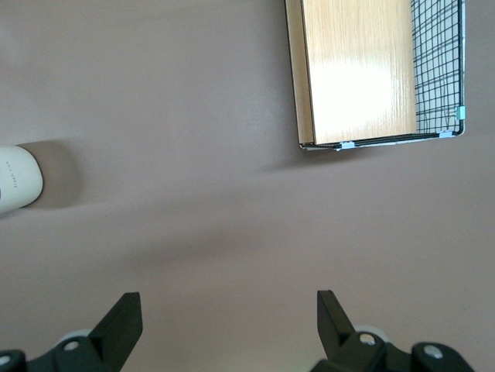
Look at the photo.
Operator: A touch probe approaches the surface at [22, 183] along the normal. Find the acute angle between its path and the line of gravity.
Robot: 86 deg
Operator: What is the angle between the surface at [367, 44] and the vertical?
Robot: 89 deg
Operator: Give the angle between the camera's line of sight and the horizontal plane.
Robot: 83 deg
